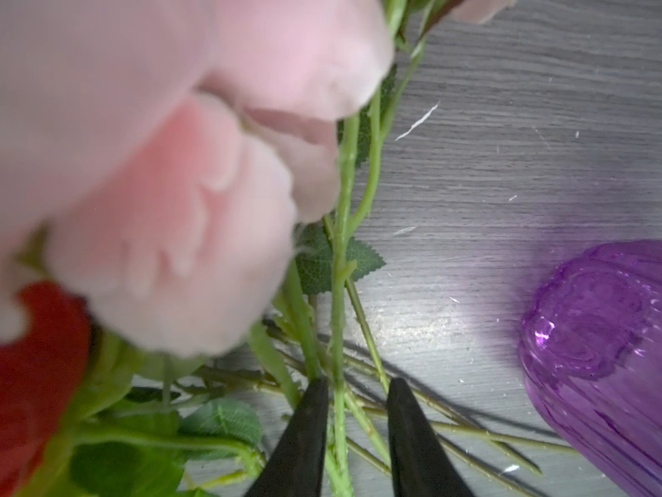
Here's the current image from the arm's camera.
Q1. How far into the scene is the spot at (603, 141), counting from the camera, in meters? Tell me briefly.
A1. The range from the camera to the spot at (603, 141) is 0.127 m.

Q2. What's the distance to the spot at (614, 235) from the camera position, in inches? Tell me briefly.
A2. The depth of the spot at (614, 235) is 5.5 in.

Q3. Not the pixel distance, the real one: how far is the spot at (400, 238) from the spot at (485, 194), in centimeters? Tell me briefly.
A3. The real-world distance between the spot at (400, 238) and the spot at (485, 194) is approximately 4.7 cm.

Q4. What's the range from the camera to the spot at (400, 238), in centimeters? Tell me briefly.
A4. The distance between the lens and the spot at (400, 238) is 13.3 cm.

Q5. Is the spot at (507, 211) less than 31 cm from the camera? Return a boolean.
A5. true

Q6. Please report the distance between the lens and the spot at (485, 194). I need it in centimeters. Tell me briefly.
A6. The camera is separated from the spot at (485, 194) by 13.0 cm.

